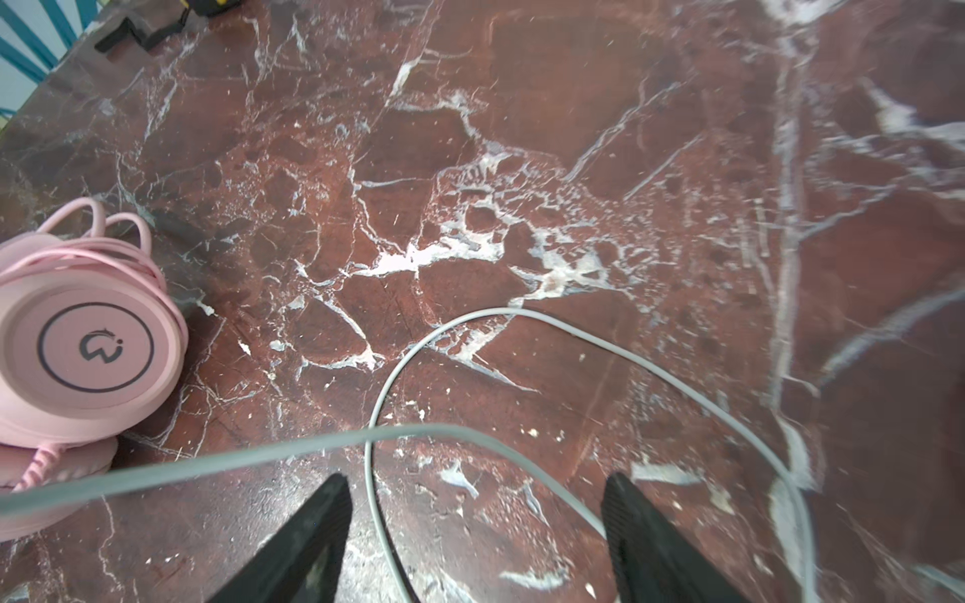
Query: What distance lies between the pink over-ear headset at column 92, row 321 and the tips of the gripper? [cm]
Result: 25.8
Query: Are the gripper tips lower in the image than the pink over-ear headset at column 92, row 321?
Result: yes
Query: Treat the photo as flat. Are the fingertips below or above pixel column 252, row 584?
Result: above
